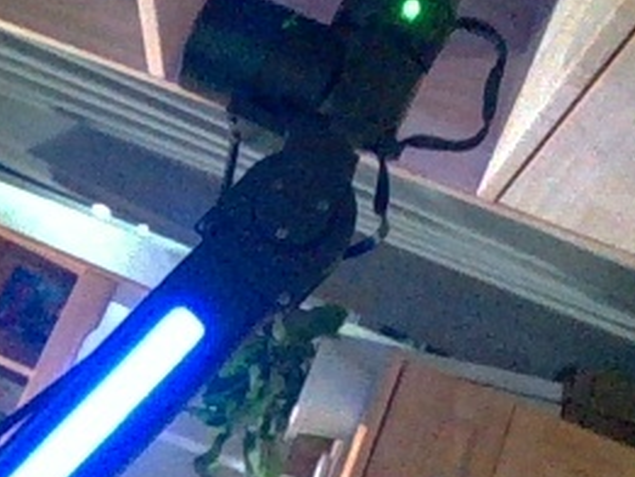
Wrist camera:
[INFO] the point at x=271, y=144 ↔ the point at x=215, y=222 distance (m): 0.085
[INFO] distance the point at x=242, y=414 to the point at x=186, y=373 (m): 1.269
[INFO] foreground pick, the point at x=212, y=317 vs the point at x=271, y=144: point at x=212, y=317
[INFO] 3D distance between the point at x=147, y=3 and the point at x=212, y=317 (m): 0.437
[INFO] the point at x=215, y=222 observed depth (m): 0.464
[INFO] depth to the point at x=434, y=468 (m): 1.640
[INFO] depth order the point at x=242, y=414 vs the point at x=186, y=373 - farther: point at x=242, y=414
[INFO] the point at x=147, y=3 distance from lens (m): 0.798
